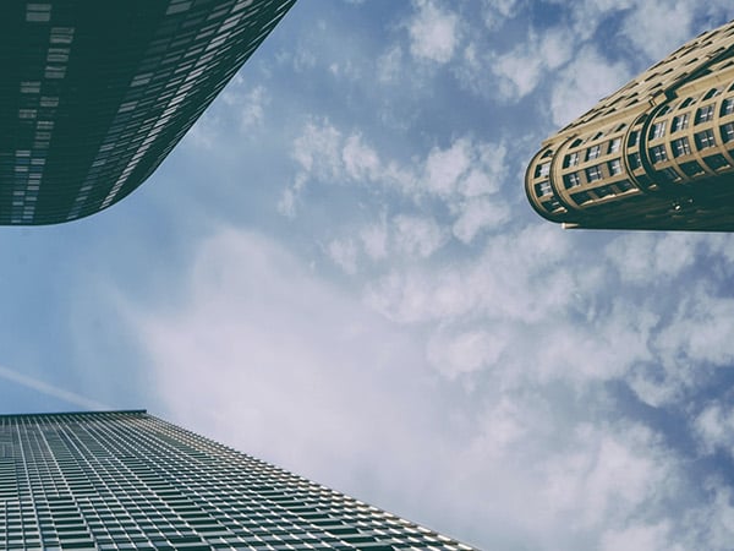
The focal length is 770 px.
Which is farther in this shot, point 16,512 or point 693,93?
point 693,93

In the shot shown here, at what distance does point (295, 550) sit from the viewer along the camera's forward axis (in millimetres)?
64605

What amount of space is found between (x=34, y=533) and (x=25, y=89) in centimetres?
3849

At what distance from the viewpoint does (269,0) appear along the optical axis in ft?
191

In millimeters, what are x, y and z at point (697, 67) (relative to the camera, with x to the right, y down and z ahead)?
(27988, -20097, 92291)

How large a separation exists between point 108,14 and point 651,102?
5895 centimetres

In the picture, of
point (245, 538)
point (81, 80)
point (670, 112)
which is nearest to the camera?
point (81, 80)

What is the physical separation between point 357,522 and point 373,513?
21.2 feet

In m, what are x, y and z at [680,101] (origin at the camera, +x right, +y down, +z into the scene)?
(24.90, -15.91, 86.23)

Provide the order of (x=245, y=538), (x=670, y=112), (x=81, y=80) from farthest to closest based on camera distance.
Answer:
(x=670, y=112), (x=245, y=538), (x=81, y=80)

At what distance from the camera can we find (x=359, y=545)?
226 feet

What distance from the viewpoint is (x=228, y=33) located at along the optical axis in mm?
59748

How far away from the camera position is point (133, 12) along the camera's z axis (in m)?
49.9

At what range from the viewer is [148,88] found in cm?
6348

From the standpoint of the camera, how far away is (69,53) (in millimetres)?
52599

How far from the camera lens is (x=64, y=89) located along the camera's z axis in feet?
191

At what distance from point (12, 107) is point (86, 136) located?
11271 millimetres

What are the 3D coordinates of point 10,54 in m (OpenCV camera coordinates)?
(-25.24, -16.26, 50.45)

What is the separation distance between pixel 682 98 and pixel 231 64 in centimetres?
4101

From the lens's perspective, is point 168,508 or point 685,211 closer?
point 168,508

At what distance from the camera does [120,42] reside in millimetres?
53073

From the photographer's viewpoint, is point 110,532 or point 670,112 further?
point 670,112

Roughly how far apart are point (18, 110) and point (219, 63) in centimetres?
1805
